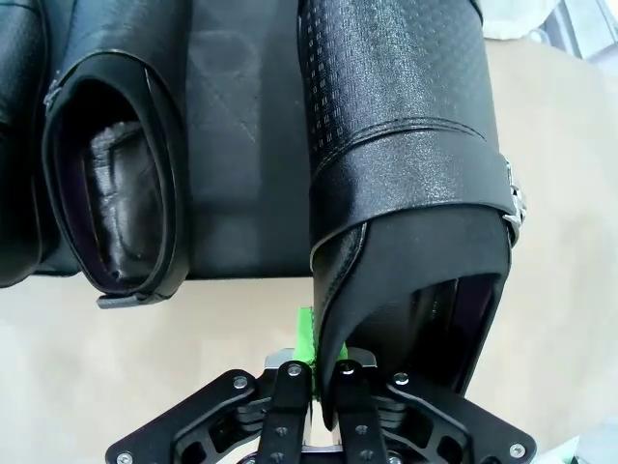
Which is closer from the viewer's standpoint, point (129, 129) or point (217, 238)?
point (129, 129)

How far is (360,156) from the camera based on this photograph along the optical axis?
0.088 meters

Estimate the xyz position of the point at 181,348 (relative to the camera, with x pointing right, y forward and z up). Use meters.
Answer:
(-0.119, 0.297, -0.104)

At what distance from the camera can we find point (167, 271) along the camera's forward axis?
0.537ft

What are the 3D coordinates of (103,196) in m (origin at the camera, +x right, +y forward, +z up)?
(-0.128, 0.190, 0.024)

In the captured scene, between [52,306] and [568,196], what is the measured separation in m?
0.609

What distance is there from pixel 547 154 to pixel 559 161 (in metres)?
0.025

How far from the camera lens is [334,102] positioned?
0.315 feet

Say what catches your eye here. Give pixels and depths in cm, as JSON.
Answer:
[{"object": "black shoe", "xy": [406, 185], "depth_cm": 8.2}]

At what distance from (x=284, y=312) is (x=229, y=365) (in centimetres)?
7.3

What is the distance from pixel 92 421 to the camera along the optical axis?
0.281 m

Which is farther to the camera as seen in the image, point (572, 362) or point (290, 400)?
point (572, 362)

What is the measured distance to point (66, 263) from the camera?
0.743 feet

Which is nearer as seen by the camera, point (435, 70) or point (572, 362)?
point (435, 70)

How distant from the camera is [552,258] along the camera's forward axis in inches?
13.90

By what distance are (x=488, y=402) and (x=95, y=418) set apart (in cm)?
43.9

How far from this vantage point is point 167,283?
0.559 ft

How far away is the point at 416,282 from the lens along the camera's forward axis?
0.263 feet
